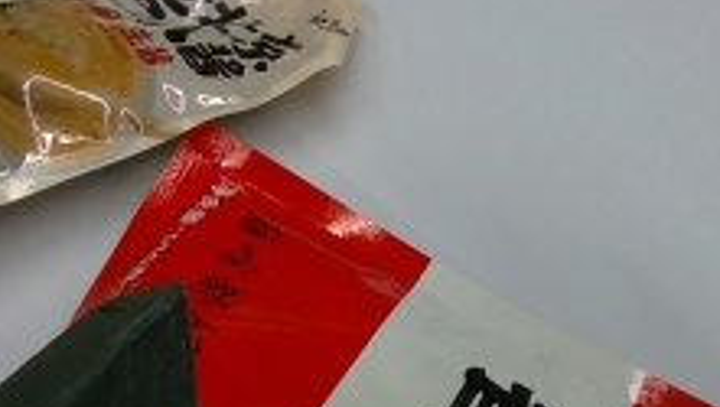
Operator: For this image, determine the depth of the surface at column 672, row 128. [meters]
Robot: ~0.220 meters.
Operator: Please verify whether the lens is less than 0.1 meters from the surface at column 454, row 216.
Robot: No.
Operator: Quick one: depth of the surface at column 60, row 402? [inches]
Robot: ~2.6 inches.
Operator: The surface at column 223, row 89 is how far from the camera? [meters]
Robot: ~0.190 meters.
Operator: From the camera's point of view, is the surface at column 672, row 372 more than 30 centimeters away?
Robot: No.
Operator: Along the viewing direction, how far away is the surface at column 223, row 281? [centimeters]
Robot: ~14.5 centimeters.
